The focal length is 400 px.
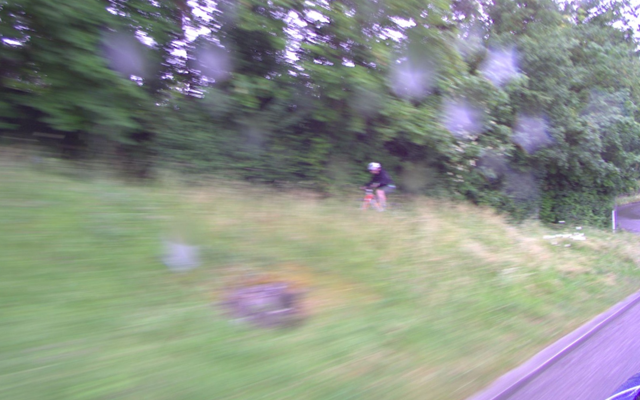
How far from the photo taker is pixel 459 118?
574 inches

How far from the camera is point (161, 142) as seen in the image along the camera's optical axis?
31.1 ft

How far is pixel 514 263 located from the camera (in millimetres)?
5537

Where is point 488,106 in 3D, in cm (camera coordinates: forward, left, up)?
(1396, -573, 306)

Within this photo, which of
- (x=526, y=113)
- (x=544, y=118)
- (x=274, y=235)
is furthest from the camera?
(x=526, y=113)

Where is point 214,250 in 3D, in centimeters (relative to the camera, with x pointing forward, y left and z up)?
(530, 143, -66)

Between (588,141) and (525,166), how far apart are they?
9.49 feet

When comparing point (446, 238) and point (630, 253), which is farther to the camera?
point (630, 253)

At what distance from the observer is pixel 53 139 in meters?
12.7

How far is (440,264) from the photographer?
6.48 meters

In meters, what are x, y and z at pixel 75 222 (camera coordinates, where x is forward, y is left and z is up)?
(4.63, 2.94, -0.26)

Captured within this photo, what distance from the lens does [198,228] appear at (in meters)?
5.65

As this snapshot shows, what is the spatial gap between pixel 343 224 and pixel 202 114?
5250mm

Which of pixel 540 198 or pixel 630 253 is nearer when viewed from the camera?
pixel 630 253

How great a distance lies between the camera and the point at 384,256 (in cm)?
661

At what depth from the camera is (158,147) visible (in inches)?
376

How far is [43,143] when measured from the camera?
12396 mm

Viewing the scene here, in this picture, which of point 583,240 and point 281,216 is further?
point 583,240

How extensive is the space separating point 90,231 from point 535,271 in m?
6.62

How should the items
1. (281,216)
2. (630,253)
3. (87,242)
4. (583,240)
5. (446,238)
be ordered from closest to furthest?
(87,242) < (281,216) < (446,238) < (630,253) < (583,240)

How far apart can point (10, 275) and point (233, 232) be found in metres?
2.76

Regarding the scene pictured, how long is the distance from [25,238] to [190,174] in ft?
18.1

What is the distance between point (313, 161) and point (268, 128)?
5.75 feet
